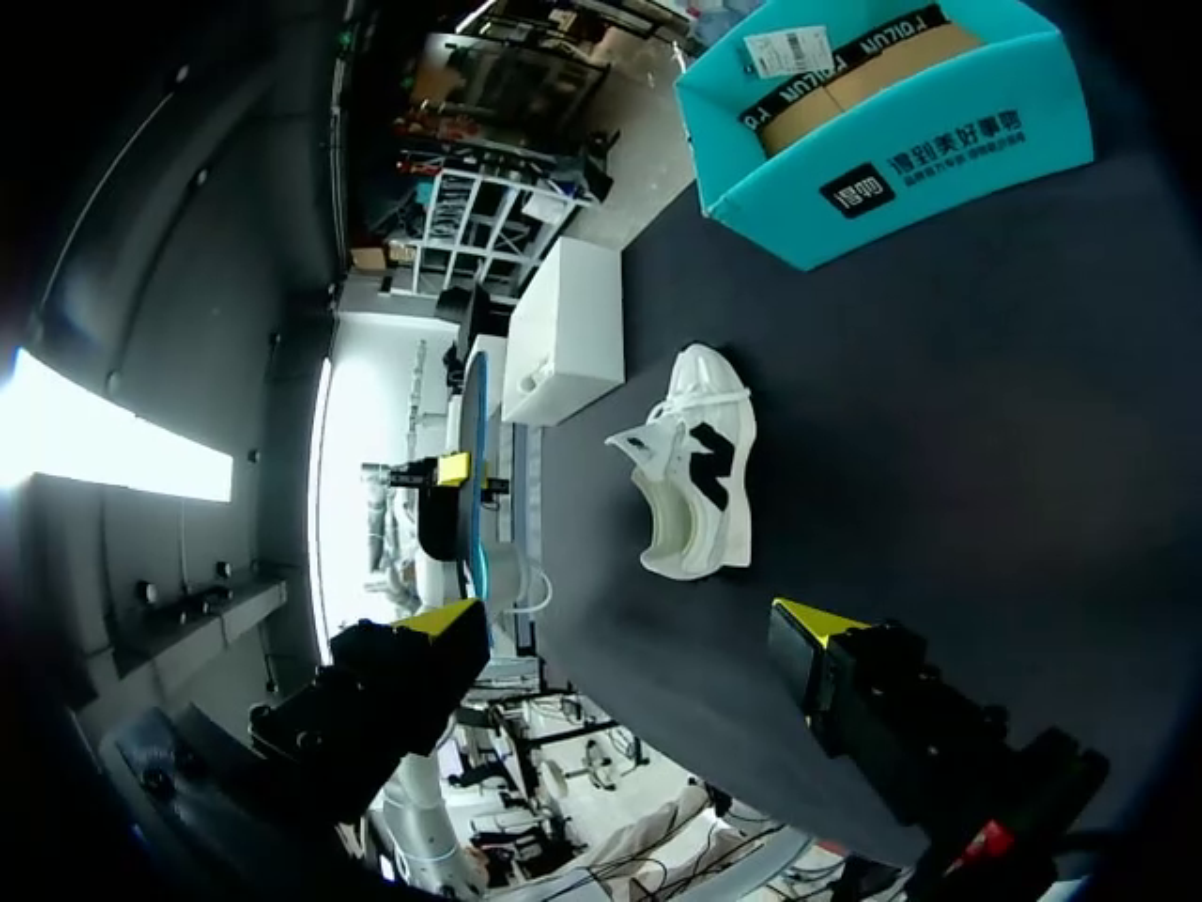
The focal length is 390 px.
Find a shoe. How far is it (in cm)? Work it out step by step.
Location: (690, 450)
Opposite edges: (632, 478), (750, 447)
Apparent size = sqrt((750 - 632)**2 + (478 - 447)**2) = 122 px
Physical size ~ 14.3 cm
Distance = focal length * physical size / apparent size = 390 * 14.3 / 122 = 45.7 cm
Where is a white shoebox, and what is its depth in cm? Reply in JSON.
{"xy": [566, 357], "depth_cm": 65.8}
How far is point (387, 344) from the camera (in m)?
4.21
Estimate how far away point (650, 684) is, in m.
0.59
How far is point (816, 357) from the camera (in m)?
0.38
